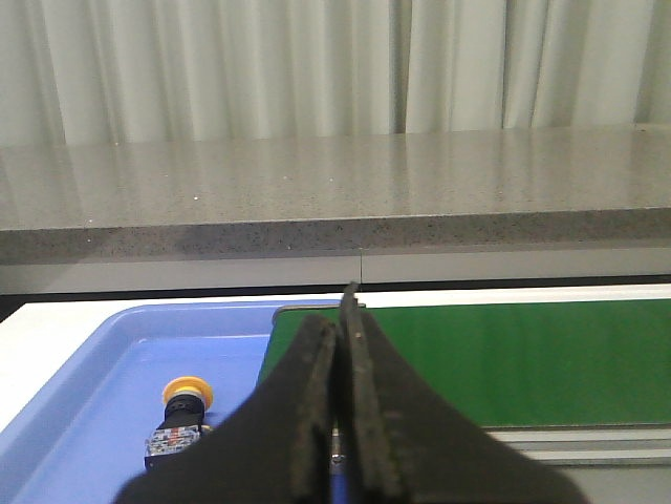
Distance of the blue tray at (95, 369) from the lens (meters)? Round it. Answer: Estimated at 0.47 m.
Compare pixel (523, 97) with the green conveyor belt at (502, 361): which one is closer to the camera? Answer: The green conveyor belt at (502, 361), it seems.
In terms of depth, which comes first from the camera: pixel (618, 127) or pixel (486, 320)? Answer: It looks like pixel (486, 320) is nearer.
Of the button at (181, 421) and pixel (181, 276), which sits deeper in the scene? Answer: The farther one is pixel (181, 276).
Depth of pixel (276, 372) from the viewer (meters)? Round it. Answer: I'd say 0.09 m.
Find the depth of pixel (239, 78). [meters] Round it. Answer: It's 1.19 m away.
